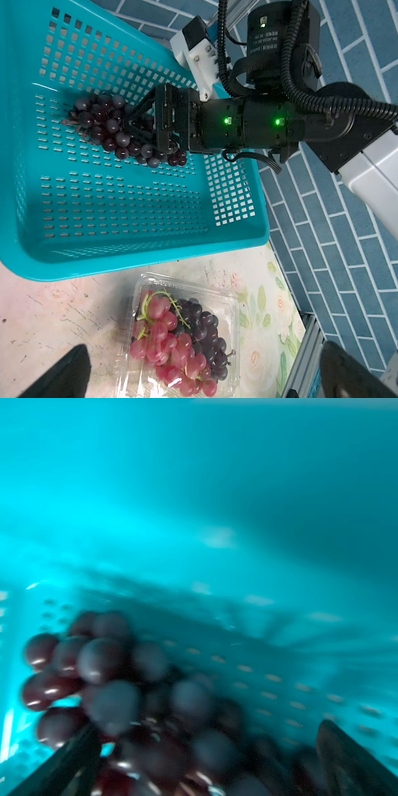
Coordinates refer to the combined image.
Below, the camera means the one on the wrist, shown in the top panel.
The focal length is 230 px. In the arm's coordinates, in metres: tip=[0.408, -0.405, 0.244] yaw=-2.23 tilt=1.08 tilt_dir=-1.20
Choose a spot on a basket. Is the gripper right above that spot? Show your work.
Basket: at (110, 212)
Spot straight below the gripper: (53, 327)
Gap right in the picture ≈ 0.037 m
Gap up in the picture ≈ 0.130 m
Picture right, in the arm's axes = (cos(yaw), sin(yaw)) = (cos(-2.23), sin(-2.23)) = (-0.612, -0.790)
Picture up, in the arm's axes = (-sin(yaw), cos(yaw)) = (0.790, -0.612)
Move = gap right × picture right + gap up × picture up = 0.037 × (-0.612, -0.790) + 0.130 × (0.790, -0.612) = (0.080, -0.109) m
Target = tip + move = (0.408, -0.405) + (0.080, -0.109) = (0.488, -0.514) m
Length of the move = √(0.080² + (-0.109)²) = 0.135 m
Lined up (within 0.02 m)? 0.135 ≥ 0.02, so no
